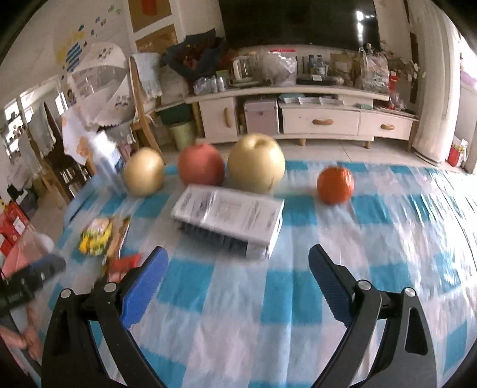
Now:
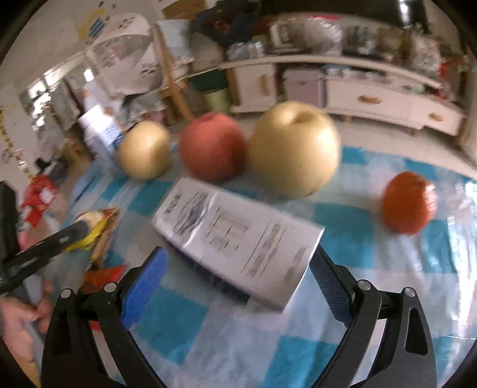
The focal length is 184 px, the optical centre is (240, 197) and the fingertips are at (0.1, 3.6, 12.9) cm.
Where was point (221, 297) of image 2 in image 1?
[224, 256]
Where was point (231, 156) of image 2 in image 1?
[216, 171]
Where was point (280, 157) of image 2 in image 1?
[248, 168]
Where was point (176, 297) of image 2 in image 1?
[190, 264]
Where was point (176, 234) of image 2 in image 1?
[193, 217]
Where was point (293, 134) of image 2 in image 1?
[256, 153]
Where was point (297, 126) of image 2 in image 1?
[258, 148]
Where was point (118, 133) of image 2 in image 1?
[119, 157]
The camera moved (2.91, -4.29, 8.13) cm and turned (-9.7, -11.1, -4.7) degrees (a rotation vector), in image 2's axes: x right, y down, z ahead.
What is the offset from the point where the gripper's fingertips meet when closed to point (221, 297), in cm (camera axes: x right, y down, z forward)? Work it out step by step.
In image 1: (224, 256)
Lens distortion: too large to triangulate
Depth by eye ~ 12.1 cm
Right of the camera ~ -1.3 cm
Down from the camera ~ 7.3 cm
From the fingertips = (right, down, depth) - fingertips = (-1.3, 7.3, 12.1) - (0.1, 3.6, 12.9) = (-1.4, 3.7, -0.8) cm
Between the fingers? no
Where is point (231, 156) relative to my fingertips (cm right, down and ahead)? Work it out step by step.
In image 1: (216, 171)
Lens distortion: small
With the camera's turn undone = (216, 171) rotated by (9.7, 11.1, 4.7) degrees = (255, 138)
Shift in x = 255 - 231 = 24 px
Pixels from centre = 255 - 240 = 15 px
Depth = (focal length * move right - pixels from centre * move ahead) / shift = (184 * 2.91 - 15 * 8.13) / 24 = (535.44 - 121.95) / 24 = 413.49 / 24 = 17.2 cm
Right of the camera = (x - centre x) * depth / focal length = (231 - 240) * 17.2 / 184 = -0.8 cm
Down from the camera = (y - centre y) * depth / focal length = (156 - 197) * 17.2 / 184 = -3.8 cm
From the fingertips = (right, down, depth) - fingertips = (-0.8, -3.8, 17.2) - (0.1, 3.6, 12.9) = (-0.9, -7.4, 4.3) cm
Between the fingers? no
